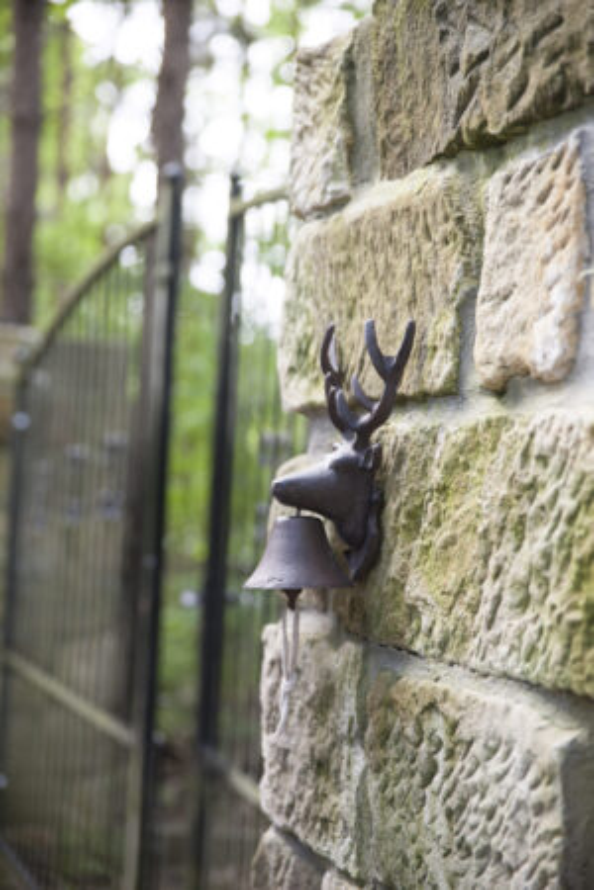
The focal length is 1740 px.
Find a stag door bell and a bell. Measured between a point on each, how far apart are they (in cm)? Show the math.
Stag door bell: pixel (333, 495), depth: about 132.8 cm
Bell: pixel (297, 558), depth: about 134.6 cm
Difference in the image plane: about 5.7 cm
Depth difference = 134.6 - 132.8 = 1.8 cm
Total distance = sqrt(difference in the image plane^2 + depth difference^2) = sqrt(5.7^2 + 1.8^2) = 6.0 cm
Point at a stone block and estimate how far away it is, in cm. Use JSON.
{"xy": [385, 283], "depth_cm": 133.6}
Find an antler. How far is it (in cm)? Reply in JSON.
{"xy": [371, 406], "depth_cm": 133.7}
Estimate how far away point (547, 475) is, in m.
1.12
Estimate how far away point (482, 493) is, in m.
1.20
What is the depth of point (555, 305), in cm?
112.5
